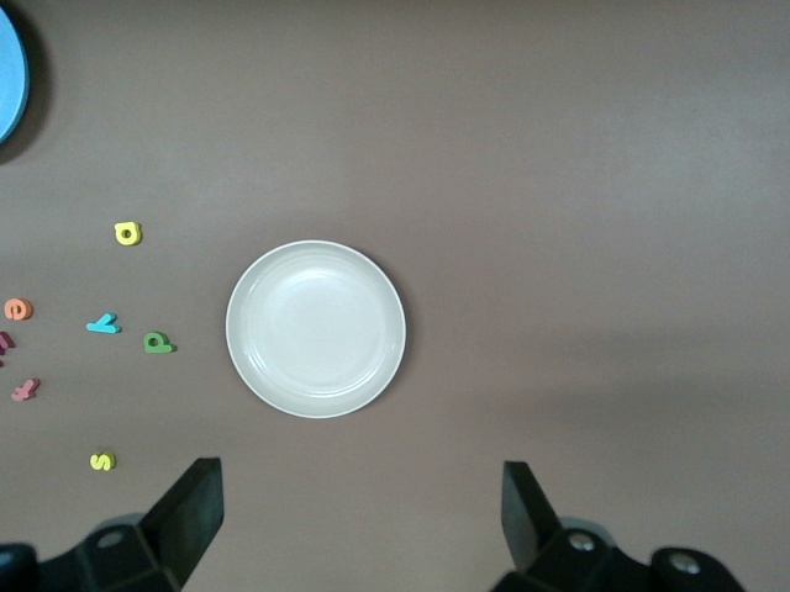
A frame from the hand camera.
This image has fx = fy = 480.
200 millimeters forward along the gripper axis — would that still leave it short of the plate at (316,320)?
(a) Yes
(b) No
(a) Yes
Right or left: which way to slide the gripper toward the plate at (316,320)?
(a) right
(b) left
(b) left
